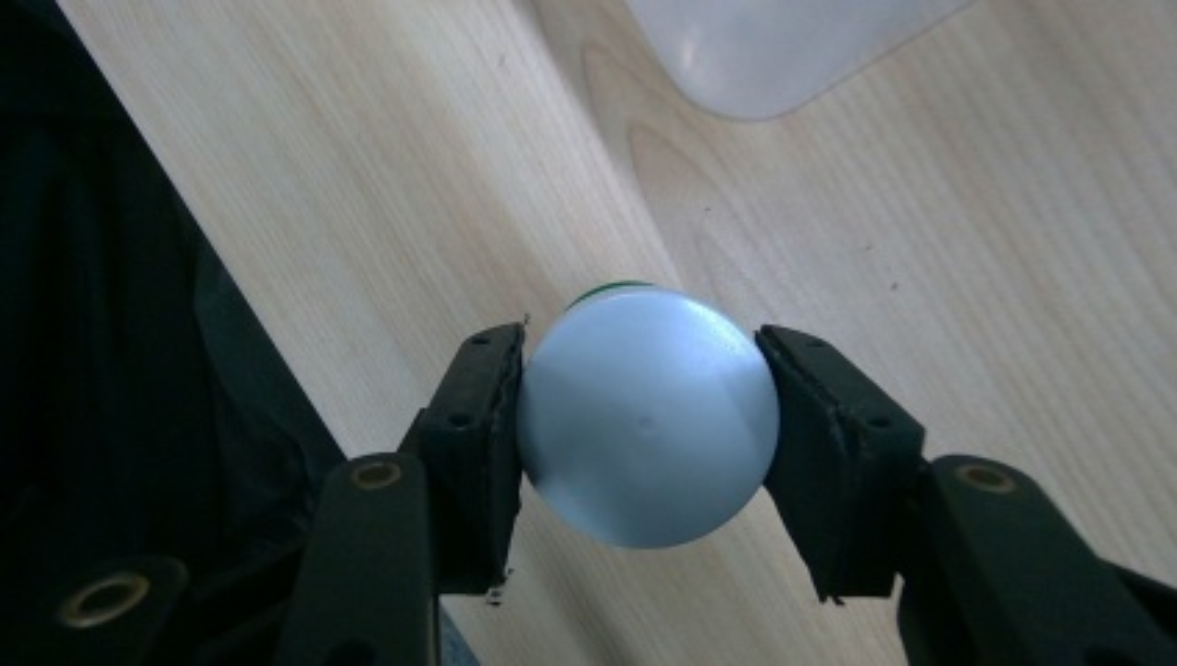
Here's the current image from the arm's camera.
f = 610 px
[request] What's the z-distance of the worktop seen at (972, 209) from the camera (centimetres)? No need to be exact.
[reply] 18 cm.
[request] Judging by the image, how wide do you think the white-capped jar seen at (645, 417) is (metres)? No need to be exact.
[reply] 0.04 m.
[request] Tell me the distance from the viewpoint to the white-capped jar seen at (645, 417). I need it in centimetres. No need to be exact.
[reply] 9 cm.
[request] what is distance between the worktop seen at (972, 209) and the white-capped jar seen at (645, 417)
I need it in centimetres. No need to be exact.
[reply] 15 cm.
